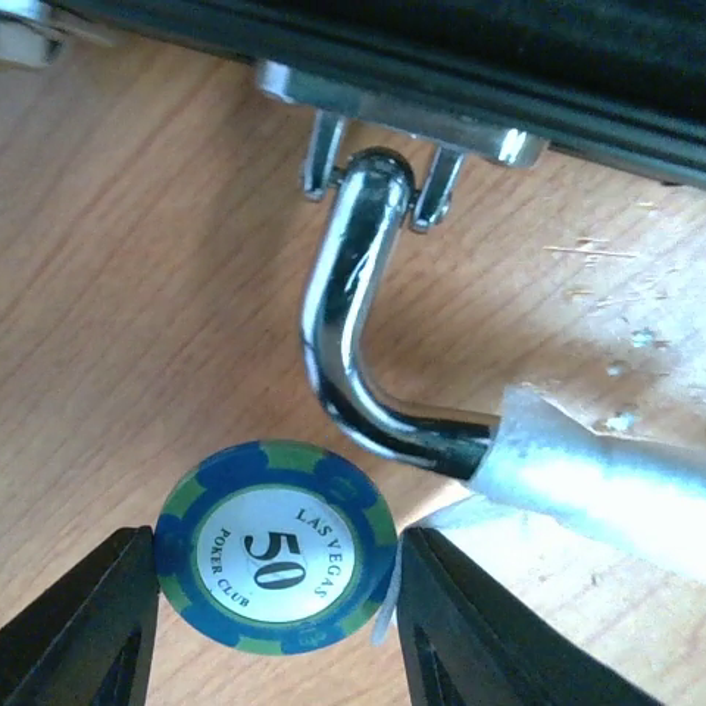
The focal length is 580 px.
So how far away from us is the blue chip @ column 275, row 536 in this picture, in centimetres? Measured from the camera, the blue chip @ column 275, row 536 is 9.2 centimetres away.
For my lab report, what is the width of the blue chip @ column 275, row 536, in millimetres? The width of the blue chip @ column 275, row 536 is 39 millimetres.
